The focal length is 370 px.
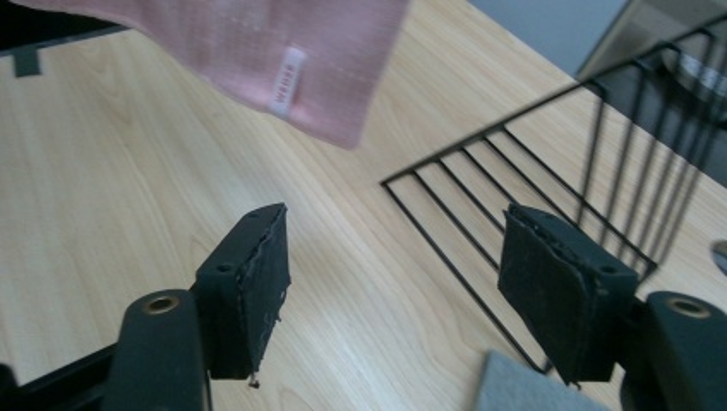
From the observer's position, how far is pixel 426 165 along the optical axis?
351 millimetres

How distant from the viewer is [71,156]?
30.6cm

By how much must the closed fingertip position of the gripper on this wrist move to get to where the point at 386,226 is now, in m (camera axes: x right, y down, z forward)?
(0.011, 0.009, 0.196)

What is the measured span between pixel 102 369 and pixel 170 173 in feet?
0.917

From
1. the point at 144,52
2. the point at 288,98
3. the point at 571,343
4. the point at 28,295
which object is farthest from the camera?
the point at 144,52

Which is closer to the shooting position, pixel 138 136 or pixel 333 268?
pixel 333 268

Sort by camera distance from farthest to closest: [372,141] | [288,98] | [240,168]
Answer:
[372,141]
[240,168]
[288,98]

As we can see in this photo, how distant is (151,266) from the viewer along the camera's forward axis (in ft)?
0.867

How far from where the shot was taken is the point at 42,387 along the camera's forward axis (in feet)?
0.194

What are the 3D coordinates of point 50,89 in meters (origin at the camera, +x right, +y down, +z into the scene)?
(-0.290, -0.109, 0.344)

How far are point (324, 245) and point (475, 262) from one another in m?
0.122

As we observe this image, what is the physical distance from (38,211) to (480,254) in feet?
1.124

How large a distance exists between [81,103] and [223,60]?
0.242 metres

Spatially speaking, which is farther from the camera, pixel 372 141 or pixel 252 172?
pixel 372 141

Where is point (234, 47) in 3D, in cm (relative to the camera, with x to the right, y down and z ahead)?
(-6.3, -7.9, 18.3)

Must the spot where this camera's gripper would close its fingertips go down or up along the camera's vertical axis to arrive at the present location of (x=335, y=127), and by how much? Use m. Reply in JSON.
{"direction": "up", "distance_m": 0.050}

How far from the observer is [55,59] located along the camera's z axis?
1.201 ft

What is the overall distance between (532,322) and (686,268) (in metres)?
0.342

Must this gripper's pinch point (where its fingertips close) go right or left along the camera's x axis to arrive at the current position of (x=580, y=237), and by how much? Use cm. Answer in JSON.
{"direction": "right", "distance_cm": 3.9}

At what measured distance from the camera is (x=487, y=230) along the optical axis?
319 millimetres

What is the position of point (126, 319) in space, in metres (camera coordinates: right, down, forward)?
(-0.039, 0.019, 0.061)

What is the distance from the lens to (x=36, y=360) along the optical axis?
22.3cm

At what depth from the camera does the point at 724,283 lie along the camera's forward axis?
0.319 metres

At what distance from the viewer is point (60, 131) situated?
319 mm

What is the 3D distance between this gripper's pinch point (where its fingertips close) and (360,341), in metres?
0.166

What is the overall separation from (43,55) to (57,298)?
269 millimetres

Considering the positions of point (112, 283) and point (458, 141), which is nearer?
point (112, 283)
